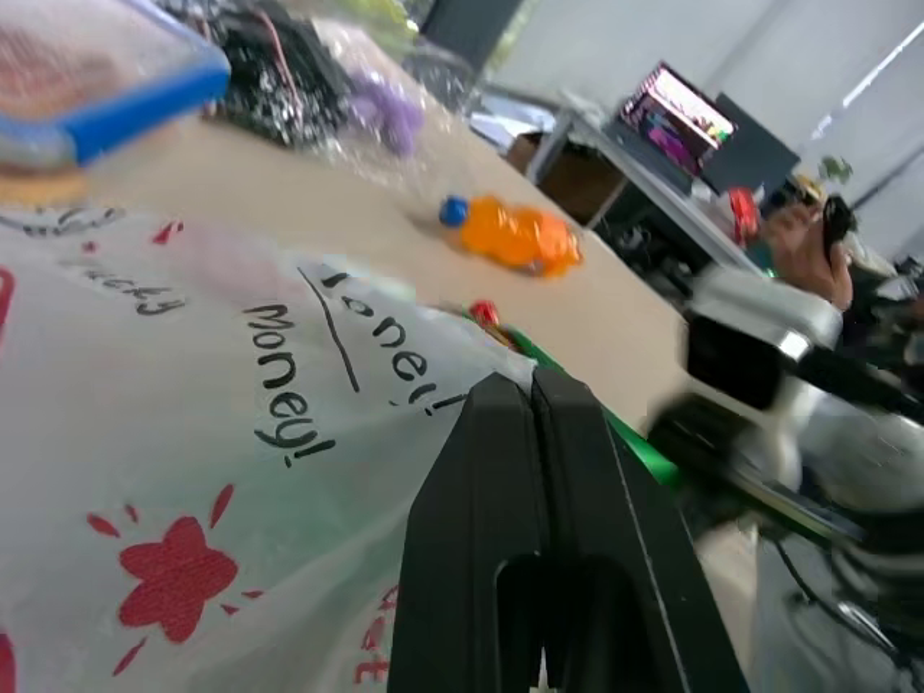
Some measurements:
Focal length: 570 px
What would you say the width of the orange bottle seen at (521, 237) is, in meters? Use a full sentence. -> The span of the orange bottle seen at (521, 237) from edge to edge is 0.049 meters.
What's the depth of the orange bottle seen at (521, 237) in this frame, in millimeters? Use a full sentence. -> From the viewpoint of this photo, the orange bottle seen at (521, 237) is 496 millimeters away.
